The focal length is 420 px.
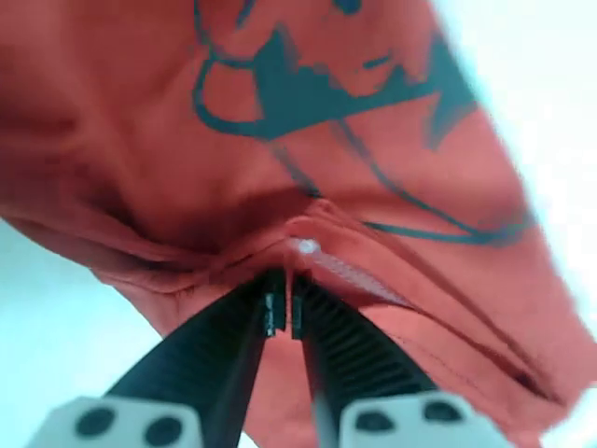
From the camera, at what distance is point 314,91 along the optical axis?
123mm

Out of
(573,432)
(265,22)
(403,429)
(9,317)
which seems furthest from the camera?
(573,432)

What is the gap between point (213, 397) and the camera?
8.2 cm

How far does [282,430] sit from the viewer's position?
0.513 feet

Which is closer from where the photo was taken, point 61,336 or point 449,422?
point 449,422

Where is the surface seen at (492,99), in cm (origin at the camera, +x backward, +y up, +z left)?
(-12.8, 3.8, -5.6)

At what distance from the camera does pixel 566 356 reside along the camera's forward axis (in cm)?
15.3

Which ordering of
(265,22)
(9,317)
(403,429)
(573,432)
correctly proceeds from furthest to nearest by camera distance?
(573,432), (9,317), (265,22), (403,429)

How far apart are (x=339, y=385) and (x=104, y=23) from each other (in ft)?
0.356

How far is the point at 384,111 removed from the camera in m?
0.126

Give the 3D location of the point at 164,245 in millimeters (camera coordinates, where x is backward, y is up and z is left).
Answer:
(-135, -7, 46)

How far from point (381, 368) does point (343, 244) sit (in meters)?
0.050

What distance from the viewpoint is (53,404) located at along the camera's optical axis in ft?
0.508

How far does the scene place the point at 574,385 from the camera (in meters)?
0.156

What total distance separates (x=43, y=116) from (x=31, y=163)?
15 mm

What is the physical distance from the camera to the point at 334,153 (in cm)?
12.8

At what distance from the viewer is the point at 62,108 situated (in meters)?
0.120

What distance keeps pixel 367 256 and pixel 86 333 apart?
0.102m

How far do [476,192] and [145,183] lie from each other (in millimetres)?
103

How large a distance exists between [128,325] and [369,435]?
0.106 meters

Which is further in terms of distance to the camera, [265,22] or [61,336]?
[61,336]

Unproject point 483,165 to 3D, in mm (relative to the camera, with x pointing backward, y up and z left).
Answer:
(-132, 18, -55)

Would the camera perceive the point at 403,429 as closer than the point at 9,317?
Yes
